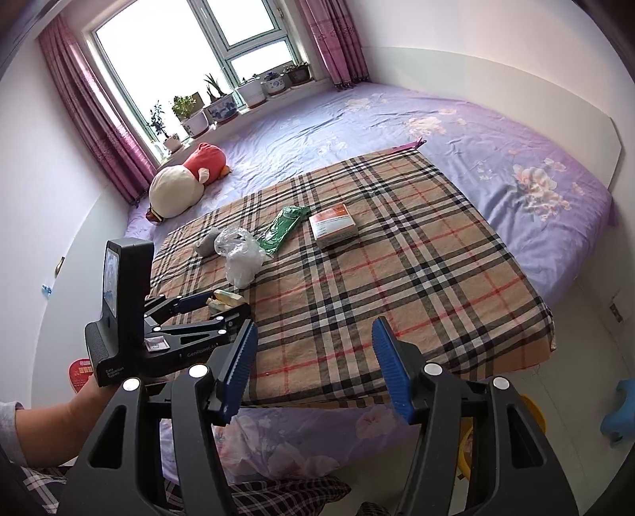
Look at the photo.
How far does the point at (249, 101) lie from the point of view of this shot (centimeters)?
150.2
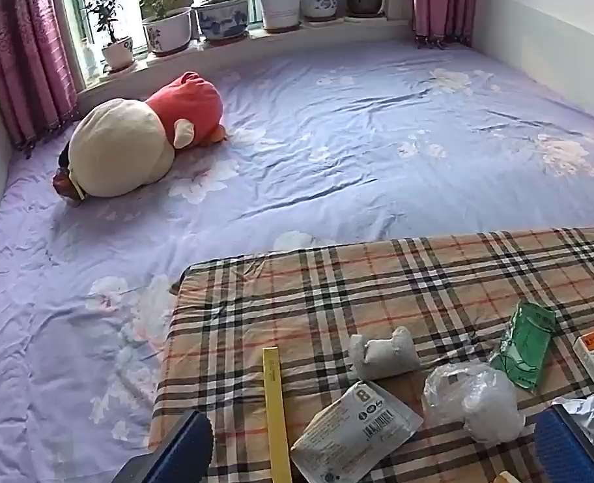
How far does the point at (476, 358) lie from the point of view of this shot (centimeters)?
29.8
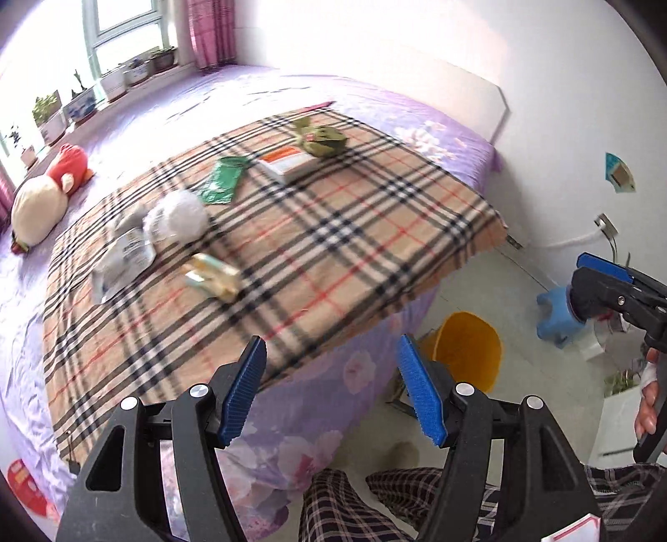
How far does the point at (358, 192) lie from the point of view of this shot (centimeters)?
26.7
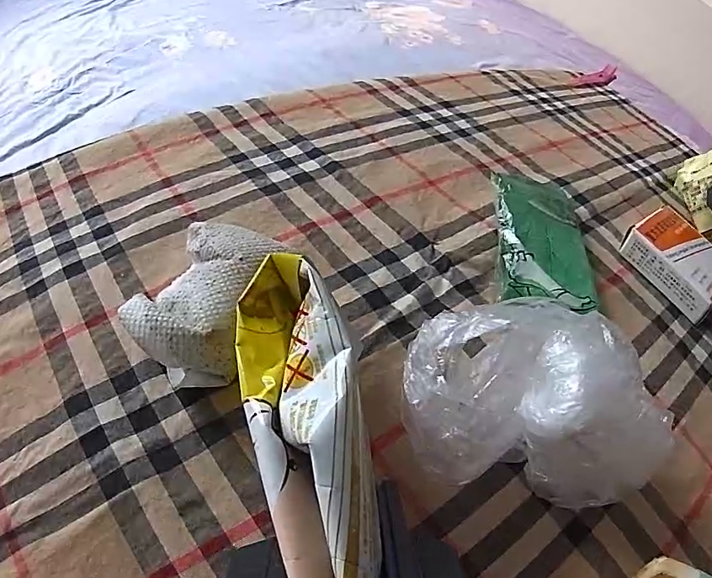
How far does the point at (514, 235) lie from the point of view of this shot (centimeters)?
20.0
